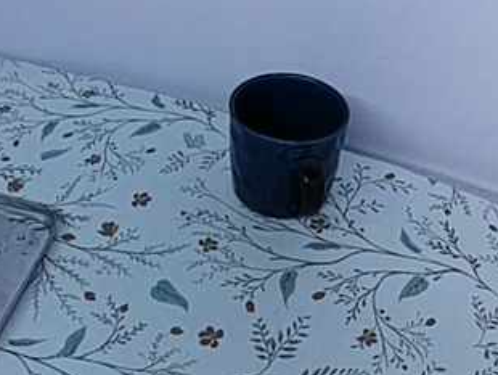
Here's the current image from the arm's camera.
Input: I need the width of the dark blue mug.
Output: 0.080 m wide.
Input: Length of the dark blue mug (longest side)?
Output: Roughly 0.114 m at its longest.
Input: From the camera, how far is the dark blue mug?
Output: 0.437 m.
